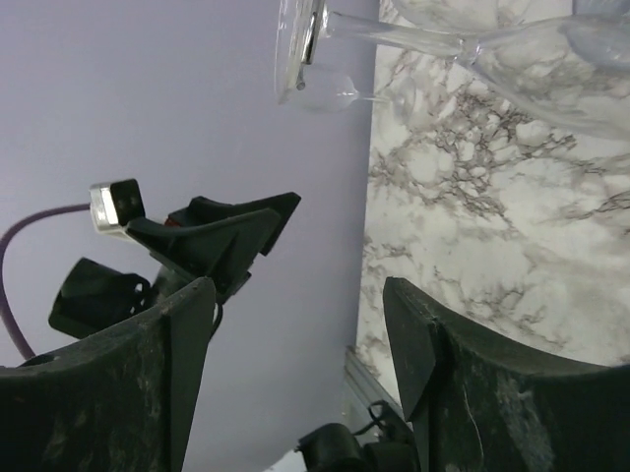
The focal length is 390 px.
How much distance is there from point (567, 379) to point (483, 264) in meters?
0.381

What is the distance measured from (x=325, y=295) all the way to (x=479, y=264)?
0.394 meters

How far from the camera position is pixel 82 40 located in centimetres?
61.7

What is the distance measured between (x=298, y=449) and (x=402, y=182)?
1.290ft

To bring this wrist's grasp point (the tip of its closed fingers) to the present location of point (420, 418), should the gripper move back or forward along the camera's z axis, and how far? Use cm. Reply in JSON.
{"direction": "back", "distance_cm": 4.8}

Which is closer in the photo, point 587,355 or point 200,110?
point 587,355

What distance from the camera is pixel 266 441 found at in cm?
76.1

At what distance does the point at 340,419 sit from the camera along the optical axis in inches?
31.29

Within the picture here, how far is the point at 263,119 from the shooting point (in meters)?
0.695

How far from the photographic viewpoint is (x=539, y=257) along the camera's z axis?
32.8 centimetres

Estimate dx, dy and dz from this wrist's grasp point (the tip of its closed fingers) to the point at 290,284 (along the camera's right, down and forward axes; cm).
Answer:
(-4.3, 7.1, 59.0)

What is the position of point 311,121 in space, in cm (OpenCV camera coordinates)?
(-1.0, -21.5, 71.6)

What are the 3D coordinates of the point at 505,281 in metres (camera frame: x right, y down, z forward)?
(0.179, 0.042, 0.367)

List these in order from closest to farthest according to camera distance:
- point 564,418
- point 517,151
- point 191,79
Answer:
point 564,418, point 517,151, point 191,79

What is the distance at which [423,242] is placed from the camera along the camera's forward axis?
513 mm

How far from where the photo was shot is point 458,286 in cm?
43.8

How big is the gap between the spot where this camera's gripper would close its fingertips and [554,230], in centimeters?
26.2

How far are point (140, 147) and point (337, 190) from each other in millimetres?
354

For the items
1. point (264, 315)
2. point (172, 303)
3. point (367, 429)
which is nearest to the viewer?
point (172, 303)

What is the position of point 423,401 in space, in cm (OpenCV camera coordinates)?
(2.7, 4.2, 9.9)

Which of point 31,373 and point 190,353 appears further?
point 190,353

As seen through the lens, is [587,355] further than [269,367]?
No

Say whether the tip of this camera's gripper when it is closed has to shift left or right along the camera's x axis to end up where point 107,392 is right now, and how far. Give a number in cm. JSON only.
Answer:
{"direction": "left", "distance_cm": 3.1}

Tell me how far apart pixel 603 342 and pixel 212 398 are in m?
0.647

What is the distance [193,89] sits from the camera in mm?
663

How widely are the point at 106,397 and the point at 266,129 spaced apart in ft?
2.197

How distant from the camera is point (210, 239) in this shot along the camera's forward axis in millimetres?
309
